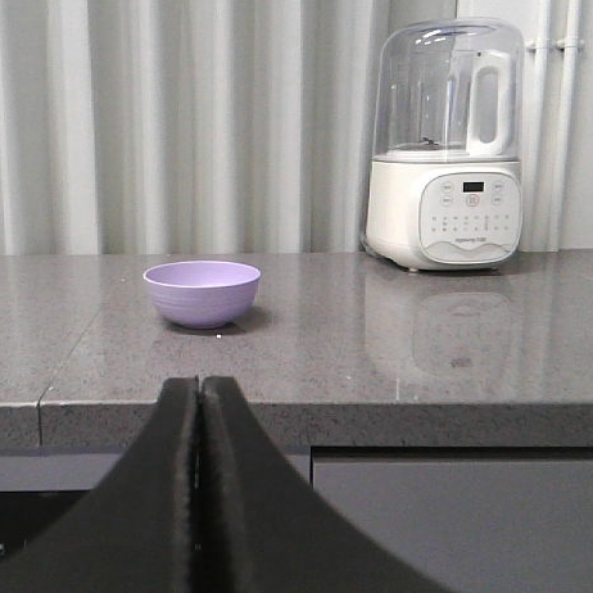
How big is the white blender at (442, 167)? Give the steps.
True size ≈ 35.9 cm
Edges: (442, 269), (444, 21)
Apparent size = √((444 - 442)² + (269 - 21)²) = 248 px
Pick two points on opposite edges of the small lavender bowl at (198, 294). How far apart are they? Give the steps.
True size ≈ 11.4 cm
Edges: (149, 294), (254, 294)
Apparent size = 254 - 149 = 105 px
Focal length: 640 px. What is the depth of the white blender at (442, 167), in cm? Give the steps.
Depth = focal length × true size / apparent size = 640 × 35.9 / 248 = 92.6 cm
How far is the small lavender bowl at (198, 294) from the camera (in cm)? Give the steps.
Depth = focal length × true size / apparent size = 640 × 11.4 / 105 = 69.5 cm
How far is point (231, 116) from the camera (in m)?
1.099
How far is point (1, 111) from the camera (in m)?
1.106
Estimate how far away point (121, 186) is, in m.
1.161
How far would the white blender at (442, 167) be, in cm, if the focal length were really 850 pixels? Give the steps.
Depth = focal length × true size / apparent size = 850 × 35.9 / 248 = 123.0 cm
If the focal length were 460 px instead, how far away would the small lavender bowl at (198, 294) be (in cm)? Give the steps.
Depth = focal length × true size / apparent size = 460 × 11.4 / 105 = 49.9 cm
